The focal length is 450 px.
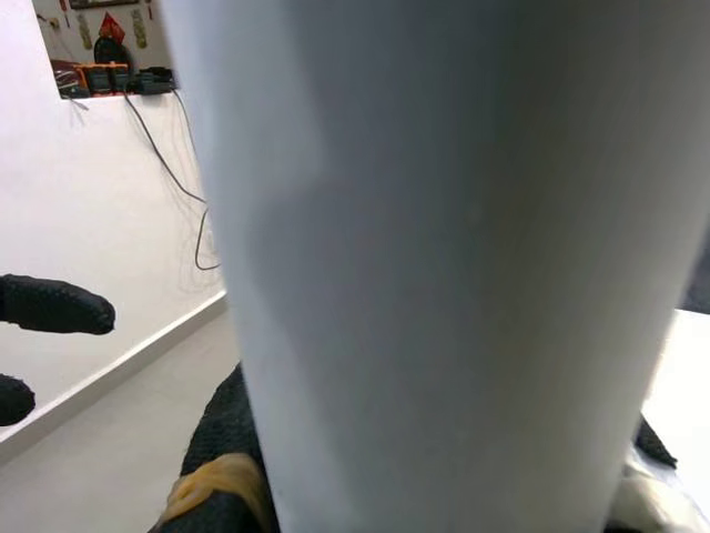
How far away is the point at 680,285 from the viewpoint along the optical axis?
0.176 feet

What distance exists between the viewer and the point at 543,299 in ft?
0.157

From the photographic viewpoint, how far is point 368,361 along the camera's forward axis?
5.3 cm

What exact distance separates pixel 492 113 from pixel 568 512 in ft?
0.175

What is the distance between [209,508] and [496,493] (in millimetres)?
39

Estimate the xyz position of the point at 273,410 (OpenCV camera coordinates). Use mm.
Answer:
(-12, 21, 63)

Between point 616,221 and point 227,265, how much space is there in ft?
0.152

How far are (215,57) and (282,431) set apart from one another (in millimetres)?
48

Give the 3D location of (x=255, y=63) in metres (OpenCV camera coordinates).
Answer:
(-0.010, -0.020, 0.045)

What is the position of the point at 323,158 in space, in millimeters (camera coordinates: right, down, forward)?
(-3, -10, 46)

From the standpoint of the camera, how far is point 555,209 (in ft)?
0.146

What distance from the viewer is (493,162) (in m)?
0.043

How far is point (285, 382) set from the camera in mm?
59

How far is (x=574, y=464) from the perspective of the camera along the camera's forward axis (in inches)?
2.26

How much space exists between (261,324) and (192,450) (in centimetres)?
2.9

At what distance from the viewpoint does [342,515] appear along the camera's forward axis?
6.3 cm

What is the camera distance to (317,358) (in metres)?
0.055

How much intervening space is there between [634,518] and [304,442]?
45mm
